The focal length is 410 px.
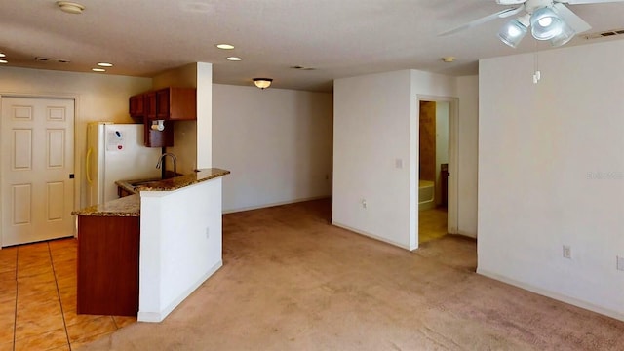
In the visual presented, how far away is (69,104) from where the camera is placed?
5512 millimetres

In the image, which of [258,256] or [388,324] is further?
[258,256]

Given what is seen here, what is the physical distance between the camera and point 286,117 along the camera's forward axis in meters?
7.94

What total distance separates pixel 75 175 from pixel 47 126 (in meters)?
0.72

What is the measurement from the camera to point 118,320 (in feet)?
10.7

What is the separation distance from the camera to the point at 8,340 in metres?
2.91

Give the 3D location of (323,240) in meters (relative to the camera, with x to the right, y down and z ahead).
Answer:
(0.15, 0.89, 5.58)

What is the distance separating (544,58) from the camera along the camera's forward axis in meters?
3.71

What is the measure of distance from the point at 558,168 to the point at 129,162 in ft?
16.3

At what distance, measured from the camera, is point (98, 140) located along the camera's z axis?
5.12 meters

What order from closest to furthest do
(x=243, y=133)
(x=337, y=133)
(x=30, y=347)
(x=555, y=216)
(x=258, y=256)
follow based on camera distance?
(x=30, y=347) < (x=555, y=216) < (x=258, y=256) < (x=337, y=133) < (x=243, y=133)

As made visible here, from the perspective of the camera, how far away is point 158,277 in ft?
10.5

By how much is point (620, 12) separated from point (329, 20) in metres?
1.85

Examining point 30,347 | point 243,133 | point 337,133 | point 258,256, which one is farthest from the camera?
point 243,133

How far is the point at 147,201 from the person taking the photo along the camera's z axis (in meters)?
3.17

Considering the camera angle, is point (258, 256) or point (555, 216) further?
point (258, 256)

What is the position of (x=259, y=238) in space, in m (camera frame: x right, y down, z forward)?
(-0.73, 0.88, 5.66)

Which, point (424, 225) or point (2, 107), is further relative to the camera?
point (424, 225)

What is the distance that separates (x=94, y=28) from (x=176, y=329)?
7.79 feet

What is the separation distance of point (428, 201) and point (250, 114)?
3.71 meters

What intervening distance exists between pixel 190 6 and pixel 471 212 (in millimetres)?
4710

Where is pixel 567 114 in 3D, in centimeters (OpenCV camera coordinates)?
(225, -54, 358)

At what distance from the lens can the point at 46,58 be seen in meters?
4.42
